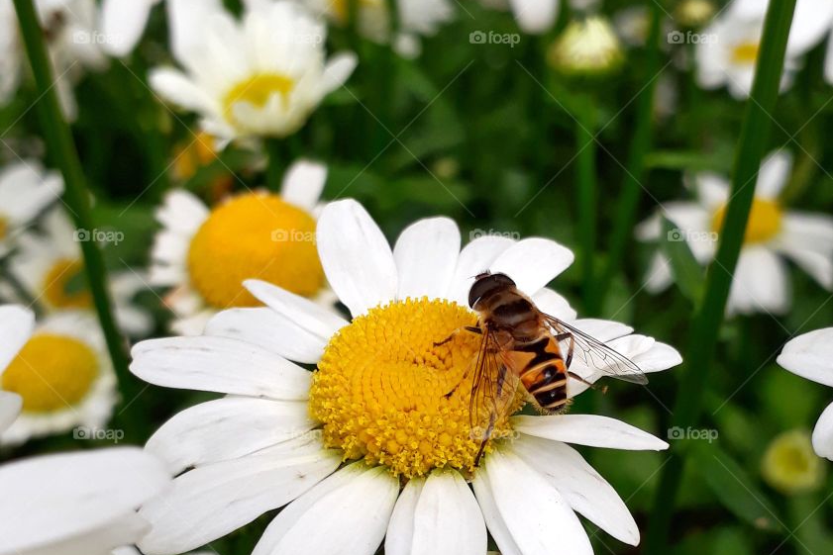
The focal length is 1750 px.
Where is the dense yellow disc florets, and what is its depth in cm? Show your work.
Location: (403, 389)
Edge pixels: (398, 475), (411, 300)
Apparent span = √((411 - 398)² + (475 - 300)²) = 175 px
Real span ≈ 1.4 cm
Distance from the camera = focal length · real span / apparent span = 1750 · 1.4 / 175 = 14.0 cm
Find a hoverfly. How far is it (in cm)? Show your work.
Location: (528, 354)
Edge pixels: (471, 329), (644, 383)
Apparent span = √((644 - 471)² + (383 - 329)²) = 181 px
Real span ≈ 1.5 cm
Distance from the camera = focal length · real span / apparent span = 1750 · 1.5 / 181 = 14.5 cm
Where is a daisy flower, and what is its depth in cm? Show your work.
Location: (384, 431)
Edge pixels: (134, 367), (662, 447)
Apparent span = √((662 - 134)² + (447 - 367)²) = 534 px
Real span ≈ 4.3 cm
Distance from the camera = focal length · real span / apparent span = 1750 · 4.3 / 534 = 14.1 cm
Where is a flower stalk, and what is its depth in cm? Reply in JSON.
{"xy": [652, 54], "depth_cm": 21.7}
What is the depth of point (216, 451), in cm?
14.3
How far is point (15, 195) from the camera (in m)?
0.271
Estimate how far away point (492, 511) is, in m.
0.137
